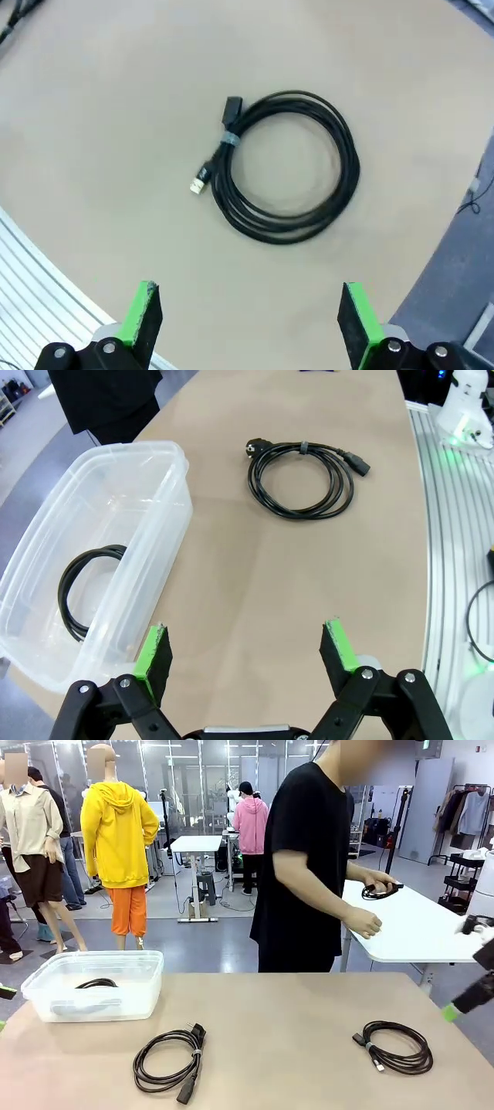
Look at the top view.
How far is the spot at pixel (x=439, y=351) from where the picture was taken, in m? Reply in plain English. Along the camera's viewing axis, the spot at pixel (x=439, y=351) is 0.081 metres out.
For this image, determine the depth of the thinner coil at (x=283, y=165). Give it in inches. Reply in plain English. The thinner coil at (x=283, y=165) appears at a camera distance of 13.3 inches.
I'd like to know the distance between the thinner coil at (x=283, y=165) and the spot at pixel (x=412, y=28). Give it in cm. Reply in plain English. A straight line from the thinner coil at (x=283, y=165) to the spot at pixel (x=412, y=28) would be 25.1 centimetres long.
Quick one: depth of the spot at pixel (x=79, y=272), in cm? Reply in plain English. The camera is separated from the spot at pixel (x=79, y=272) by 34.0 centimetres.
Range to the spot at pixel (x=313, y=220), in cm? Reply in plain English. Looking through the camera, the spot at pixel (x=313, y=220) is about 31.9 centimetres away.
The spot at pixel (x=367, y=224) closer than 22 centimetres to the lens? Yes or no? no
